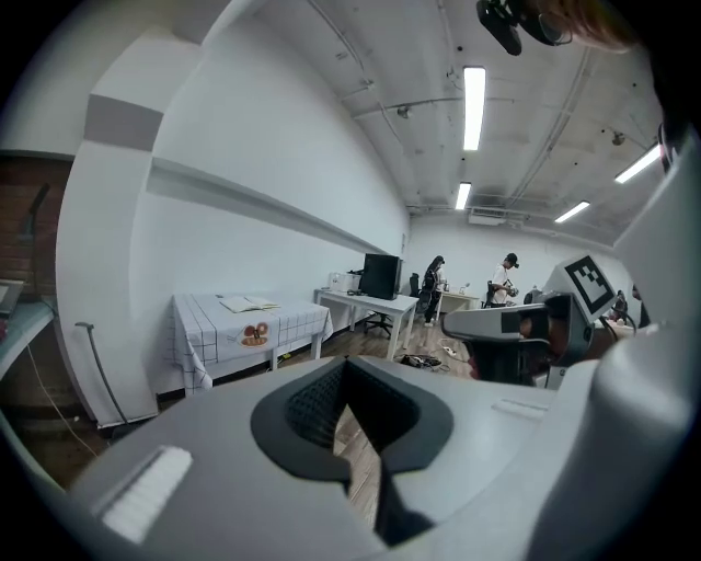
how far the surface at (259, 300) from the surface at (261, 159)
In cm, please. About 90.0 centimetres
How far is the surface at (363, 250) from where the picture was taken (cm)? About 272.5 centimetres
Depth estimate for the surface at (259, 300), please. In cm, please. About 90.3 centimetres
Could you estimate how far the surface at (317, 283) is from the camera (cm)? About 182.1 centimetres
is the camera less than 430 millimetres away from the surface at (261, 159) No
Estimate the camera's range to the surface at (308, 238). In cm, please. About 159.7 centimetres
